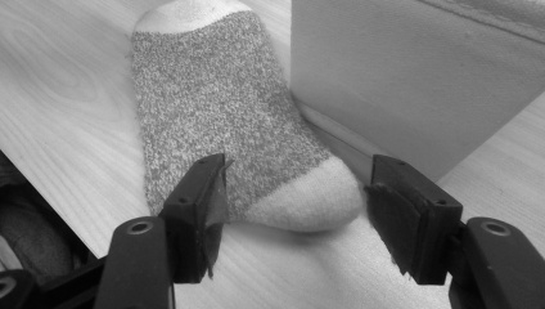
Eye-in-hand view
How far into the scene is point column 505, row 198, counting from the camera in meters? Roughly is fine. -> 0.16
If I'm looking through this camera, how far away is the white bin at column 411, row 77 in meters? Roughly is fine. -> 0.11
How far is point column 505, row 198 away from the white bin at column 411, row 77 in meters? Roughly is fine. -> 0.10
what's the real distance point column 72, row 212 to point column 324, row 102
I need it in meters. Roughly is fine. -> 0.16
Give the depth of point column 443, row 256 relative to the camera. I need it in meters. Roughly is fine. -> 0.07
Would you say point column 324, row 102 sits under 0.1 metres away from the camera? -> No.
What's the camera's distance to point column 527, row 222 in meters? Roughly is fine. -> 0.15
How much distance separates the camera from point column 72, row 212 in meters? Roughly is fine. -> 0.16
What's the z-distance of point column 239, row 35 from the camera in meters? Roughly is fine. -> 0.18
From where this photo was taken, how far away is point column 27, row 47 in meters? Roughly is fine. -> 0.24
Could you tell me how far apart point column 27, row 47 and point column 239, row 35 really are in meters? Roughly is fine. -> 0.20
